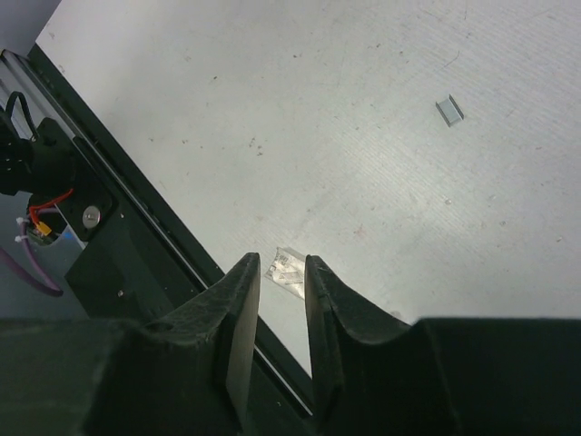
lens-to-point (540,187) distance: 27.0 centimeters
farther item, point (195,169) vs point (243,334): Point (195,169)
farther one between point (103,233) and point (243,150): Point (103,233)
